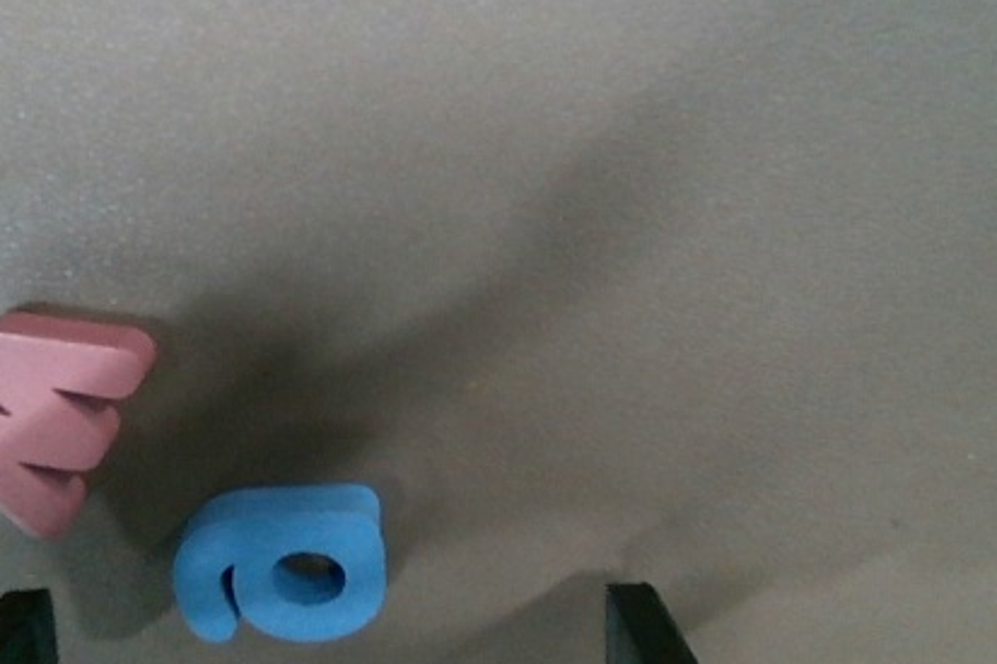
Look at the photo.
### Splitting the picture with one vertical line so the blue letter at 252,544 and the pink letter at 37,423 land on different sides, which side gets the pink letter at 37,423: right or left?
left

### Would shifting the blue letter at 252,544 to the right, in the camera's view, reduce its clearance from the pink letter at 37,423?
no

